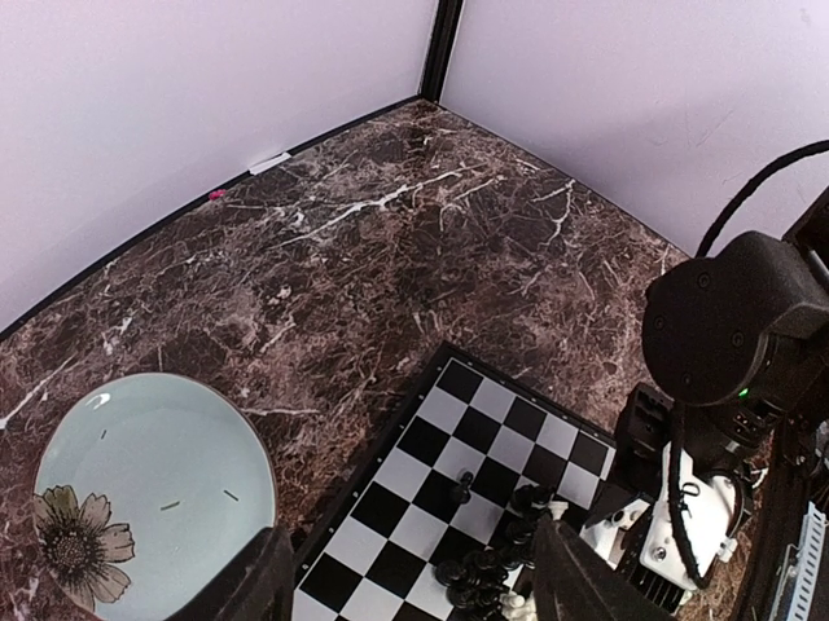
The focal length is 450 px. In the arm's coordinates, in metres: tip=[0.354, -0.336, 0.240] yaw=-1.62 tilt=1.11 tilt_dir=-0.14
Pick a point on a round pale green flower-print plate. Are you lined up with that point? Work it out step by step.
Round pale green flower-print plate: pixel (153, 488)
Spot straight below the gripper: (360, 592)
Error right in the picture ≈ -0.156 m
Error up in the picture ≈ 0.058 m
Picture right, in the arm's axes = (cos(yaw), sin(yaw)) = (cos(-1.62), sin(-1.62)) = (-0.049, -0.999)
Picture up, in the arm's axes = (-sin(yaw), cos(yaw)) = (0.999, -0.049)
Move = error right × picture right + error up × picture up = -0.156 × (-0.049, -0.999) + 0.058 × (0.999, -0.049) = (0.066, 0.153) m
Goal = tip + move = (0.354, -0.336) + (0.066, 0.153) = (0.420, -0.183) m
Distance to move = √(0.066² + 0.153²) = 0.167 m
Lined up (within 0.02 m)? 0.167 ≥ 0.02, so no
